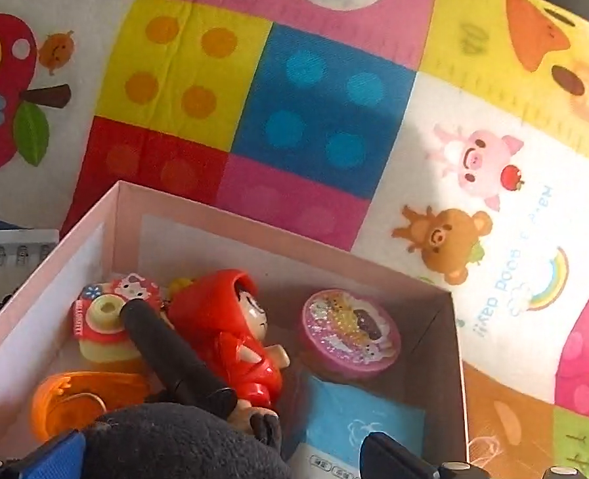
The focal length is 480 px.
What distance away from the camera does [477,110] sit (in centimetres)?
32.0

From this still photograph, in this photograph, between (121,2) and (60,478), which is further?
(121,2)

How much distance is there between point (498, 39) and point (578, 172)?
11.2 centimetres

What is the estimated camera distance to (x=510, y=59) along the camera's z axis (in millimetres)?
322

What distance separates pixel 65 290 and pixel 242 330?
9.1 centimetres

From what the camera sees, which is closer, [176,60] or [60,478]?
[60,478]

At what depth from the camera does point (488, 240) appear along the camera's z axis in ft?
1.108

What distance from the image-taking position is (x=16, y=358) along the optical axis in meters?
0.184

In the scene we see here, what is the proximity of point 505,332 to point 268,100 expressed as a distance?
0.245 meters

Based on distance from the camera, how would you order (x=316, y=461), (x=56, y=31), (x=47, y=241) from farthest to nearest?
(x=56, y=31) > (x=47, y=241) > (x=316, y=461)

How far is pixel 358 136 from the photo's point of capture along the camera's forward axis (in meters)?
0.322

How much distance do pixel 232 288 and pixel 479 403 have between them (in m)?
0.192

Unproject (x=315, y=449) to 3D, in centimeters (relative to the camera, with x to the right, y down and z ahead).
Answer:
(1.0, 8.3, 18.4)

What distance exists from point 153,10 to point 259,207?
162 mm

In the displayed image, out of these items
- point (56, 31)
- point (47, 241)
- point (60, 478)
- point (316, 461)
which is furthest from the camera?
point (56, 31)

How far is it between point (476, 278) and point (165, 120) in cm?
24.7

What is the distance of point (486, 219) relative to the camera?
333 millimetres

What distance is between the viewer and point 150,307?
22.9cm

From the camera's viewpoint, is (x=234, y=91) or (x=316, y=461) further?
(x=234, y=91)

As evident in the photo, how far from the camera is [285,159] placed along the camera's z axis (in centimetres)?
32.6

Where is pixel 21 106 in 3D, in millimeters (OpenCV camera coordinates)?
(-194, -106, 312)

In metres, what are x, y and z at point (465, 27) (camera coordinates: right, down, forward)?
(0.129, -0.159, 0.324)

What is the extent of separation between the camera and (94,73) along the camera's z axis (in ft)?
1.022
